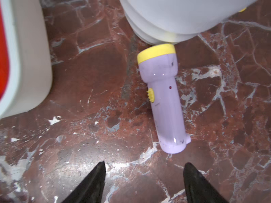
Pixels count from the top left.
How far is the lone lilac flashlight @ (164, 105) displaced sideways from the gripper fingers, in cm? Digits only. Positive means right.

2.4

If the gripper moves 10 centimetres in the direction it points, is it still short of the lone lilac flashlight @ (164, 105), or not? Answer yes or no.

No

